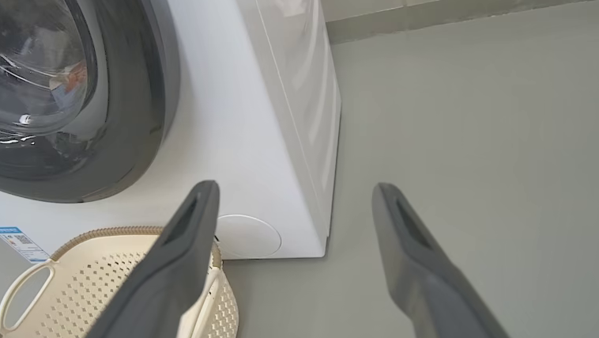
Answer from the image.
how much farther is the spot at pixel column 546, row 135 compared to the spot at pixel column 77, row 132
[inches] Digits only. 8.5
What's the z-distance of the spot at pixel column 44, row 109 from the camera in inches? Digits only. 18.9
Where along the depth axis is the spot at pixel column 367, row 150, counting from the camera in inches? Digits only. 29.1
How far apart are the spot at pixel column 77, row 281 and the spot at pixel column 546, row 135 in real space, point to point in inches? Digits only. 30.6
